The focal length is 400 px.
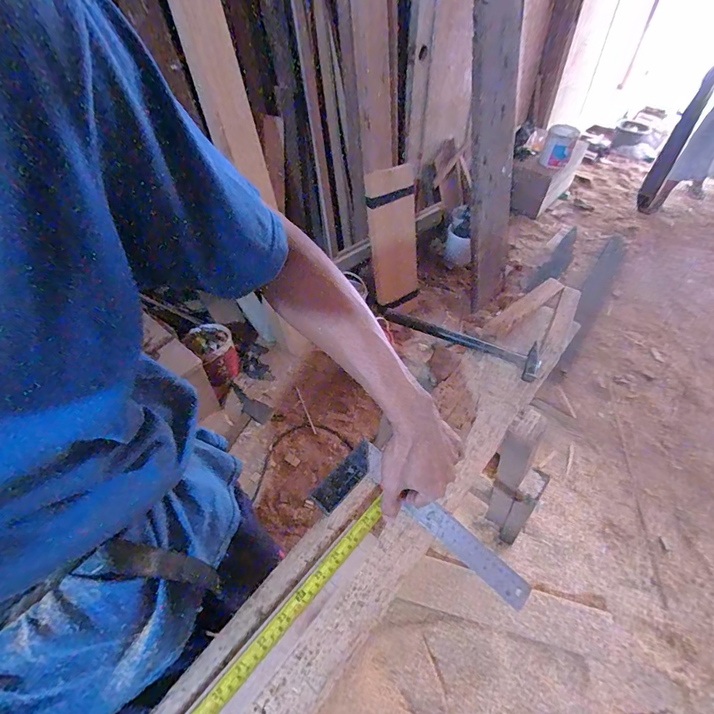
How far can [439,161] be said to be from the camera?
2.177 metres

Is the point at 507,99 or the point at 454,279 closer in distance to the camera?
the point at 507,99

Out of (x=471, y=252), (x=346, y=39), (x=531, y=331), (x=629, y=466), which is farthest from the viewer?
(x=471, y=252)

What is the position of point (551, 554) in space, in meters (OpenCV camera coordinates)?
(0.602, 0.612, 1.243)

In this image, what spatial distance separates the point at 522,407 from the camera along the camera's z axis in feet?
2.356

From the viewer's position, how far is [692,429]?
5.384ft

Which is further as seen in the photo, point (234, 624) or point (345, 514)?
point (345, 514)

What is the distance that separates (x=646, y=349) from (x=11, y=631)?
2.354 meters

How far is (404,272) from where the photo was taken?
74.23 inches

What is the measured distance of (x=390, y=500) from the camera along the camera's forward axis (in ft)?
1.422

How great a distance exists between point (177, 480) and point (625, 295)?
246.1 centimetres

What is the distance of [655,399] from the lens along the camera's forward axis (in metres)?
1.753

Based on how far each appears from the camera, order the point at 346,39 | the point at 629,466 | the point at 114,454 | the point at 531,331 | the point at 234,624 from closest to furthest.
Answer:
the point at 114,454 → the point at 234,624 → the point at 531,331 → the point at 346,39 → the point at 629,466

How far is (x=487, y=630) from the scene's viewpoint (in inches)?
42.23

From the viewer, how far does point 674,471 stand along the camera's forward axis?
1.533 m

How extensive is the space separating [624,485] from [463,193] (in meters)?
1.556

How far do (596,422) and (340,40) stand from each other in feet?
5.734

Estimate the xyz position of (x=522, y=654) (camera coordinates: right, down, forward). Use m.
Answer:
(0.435, 0.784, 1.058)

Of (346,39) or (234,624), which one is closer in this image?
(234,624)

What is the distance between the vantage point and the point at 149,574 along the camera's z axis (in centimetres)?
36.3

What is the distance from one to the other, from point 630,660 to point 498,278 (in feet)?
5.554

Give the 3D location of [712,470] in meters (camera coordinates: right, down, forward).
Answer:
(1.356, 0.434, 1.531)

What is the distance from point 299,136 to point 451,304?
106.2 cm
